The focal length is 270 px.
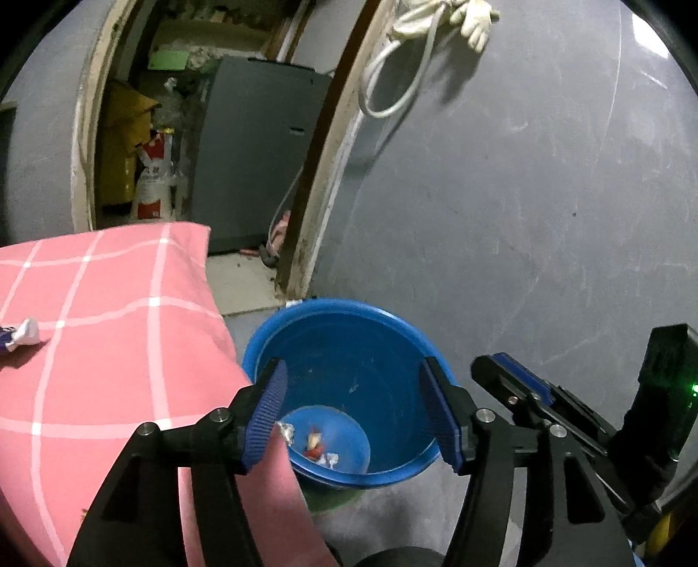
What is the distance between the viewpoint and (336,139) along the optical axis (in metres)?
0.702

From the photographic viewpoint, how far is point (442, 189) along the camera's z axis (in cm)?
61.4

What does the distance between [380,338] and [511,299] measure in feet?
1.085

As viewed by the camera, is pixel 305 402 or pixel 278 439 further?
pixel 305 402

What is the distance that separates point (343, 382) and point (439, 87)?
0.773 m

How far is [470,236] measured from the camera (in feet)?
1.899

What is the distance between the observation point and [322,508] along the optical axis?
43.8cm

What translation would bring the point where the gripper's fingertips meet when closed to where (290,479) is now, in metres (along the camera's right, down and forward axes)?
(-0.039, 0.086, 0.010)

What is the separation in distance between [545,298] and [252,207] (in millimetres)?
1080

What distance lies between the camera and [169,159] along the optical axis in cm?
108.1

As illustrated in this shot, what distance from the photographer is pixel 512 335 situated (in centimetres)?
52.2

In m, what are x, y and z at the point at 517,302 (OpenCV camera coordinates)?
(0.366, 0.017, 0.508)

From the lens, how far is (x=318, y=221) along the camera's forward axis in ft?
2.789

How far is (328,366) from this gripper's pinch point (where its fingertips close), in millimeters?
350

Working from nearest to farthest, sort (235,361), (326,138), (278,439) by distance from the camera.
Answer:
1. (278,439)
2. (235,361)
3. (326,138)

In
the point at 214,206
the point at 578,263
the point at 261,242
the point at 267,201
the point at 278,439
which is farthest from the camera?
the point at 261,242

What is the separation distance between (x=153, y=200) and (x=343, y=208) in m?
1.116

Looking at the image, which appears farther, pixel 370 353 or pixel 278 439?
pixel 370 353

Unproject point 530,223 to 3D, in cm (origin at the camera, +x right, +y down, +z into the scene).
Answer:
(37.9, -15.0, 45.8)

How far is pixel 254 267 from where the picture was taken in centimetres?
112.8

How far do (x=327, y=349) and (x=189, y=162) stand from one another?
0.981 m

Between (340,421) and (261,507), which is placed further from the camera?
(340,421)

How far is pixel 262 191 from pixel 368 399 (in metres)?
0.927

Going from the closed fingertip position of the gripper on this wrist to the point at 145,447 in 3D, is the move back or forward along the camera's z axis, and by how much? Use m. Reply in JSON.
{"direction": "back", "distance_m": 0.078}

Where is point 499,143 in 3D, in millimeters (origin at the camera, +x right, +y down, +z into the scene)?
(337, -342, 468)

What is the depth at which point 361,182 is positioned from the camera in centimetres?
82.0

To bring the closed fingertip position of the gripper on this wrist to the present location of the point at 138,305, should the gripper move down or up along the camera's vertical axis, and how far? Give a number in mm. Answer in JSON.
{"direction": "up", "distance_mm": 26}
